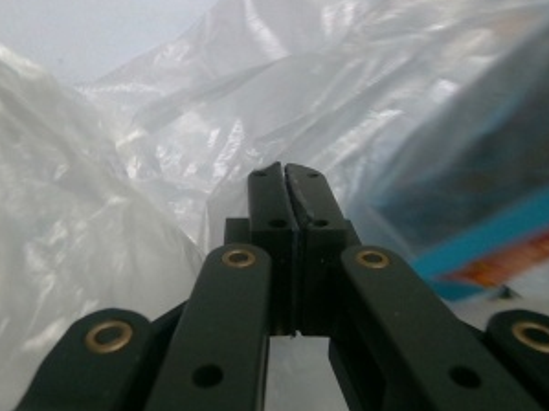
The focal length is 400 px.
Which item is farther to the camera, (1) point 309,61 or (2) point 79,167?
(1) point 309,61

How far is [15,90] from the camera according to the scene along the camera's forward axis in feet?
0.475

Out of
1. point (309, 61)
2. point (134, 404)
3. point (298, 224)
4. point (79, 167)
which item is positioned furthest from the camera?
point (309, 61)

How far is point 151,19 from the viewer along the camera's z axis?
7.35 inches

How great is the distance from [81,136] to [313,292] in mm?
110

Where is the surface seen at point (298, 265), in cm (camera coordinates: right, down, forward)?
(0.5, 1.3, 8.7)

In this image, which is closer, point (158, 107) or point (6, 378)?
point (6, 378)

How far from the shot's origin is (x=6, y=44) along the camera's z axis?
153mm

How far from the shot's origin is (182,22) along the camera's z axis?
0.192 meters

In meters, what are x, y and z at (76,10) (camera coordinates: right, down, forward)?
(-0.089, -0.088, 0.173)

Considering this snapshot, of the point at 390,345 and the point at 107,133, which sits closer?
the point at 390,345

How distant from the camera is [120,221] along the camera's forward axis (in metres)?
0.138

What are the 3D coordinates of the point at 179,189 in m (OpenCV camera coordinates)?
(-0.036, -0.006, 0.150)

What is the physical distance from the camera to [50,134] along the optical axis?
5.57 inches

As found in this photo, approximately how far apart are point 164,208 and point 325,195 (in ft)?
0.222

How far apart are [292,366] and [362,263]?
2.67 inches

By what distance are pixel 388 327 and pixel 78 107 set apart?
0.141 m

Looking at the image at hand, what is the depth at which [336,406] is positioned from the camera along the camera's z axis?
129 mm

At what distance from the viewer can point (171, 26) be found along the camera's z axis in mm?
188

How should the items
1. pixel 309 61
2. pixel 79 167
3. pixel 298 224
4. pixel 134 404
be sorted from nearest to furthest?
1. pixel 134 404
2. pixel 298 224
3. pixel 79 167
4. pixel 309 61

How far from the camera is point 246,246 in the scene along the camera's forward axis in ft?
0.266

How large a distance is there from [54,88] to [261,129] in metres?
0.084

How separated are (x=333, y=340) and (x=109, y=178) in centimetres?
10.0
